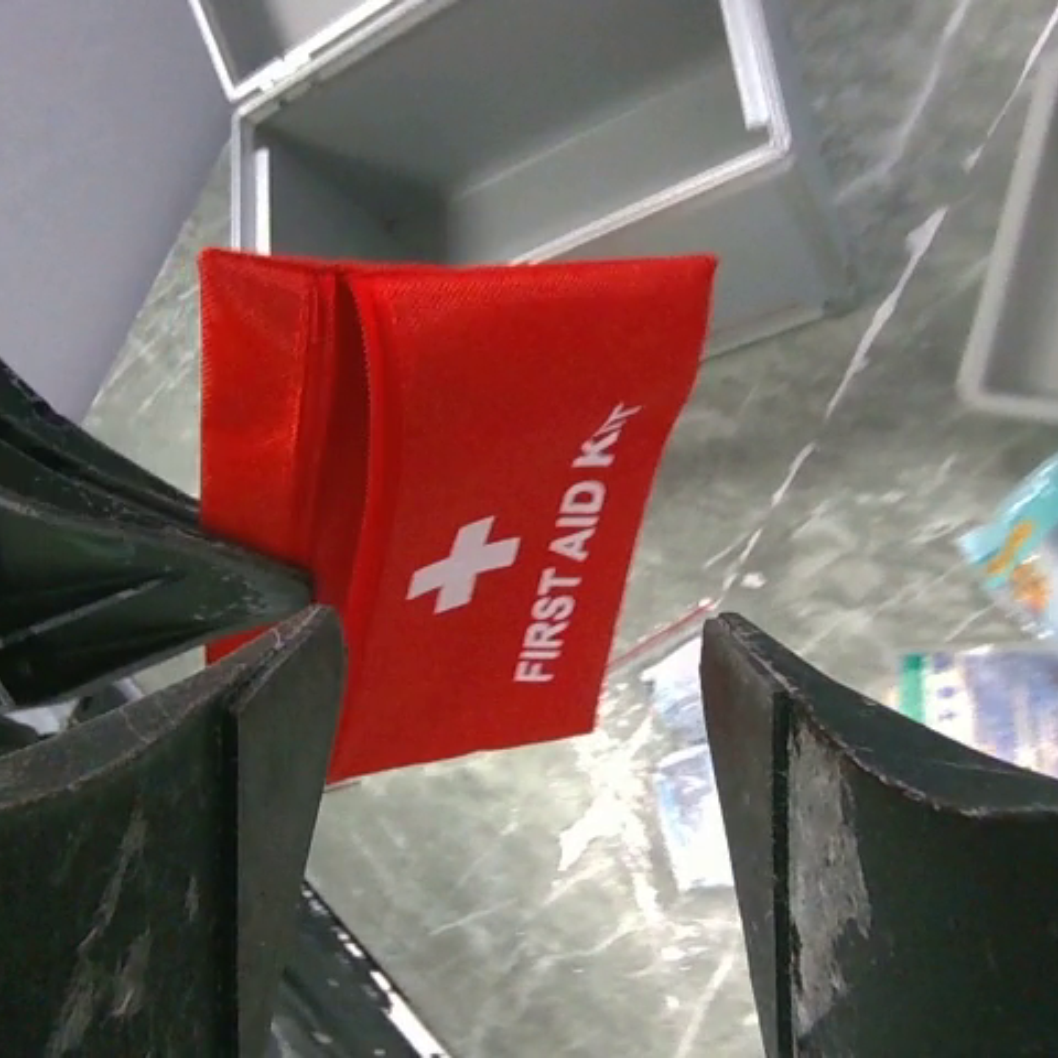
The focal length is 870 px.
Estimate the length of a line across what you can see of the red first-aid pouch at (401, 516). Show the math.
Physical size ≈ 12.2 cm
Edge pixels: (204, 514), (641, 520)
Size in pixels = √((641 - 204)² + (520 - 514)²) = 437 px
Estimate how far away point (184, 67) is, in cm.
61.1
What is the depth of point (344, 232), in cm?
47.0
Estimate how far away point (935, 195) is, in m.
0.366
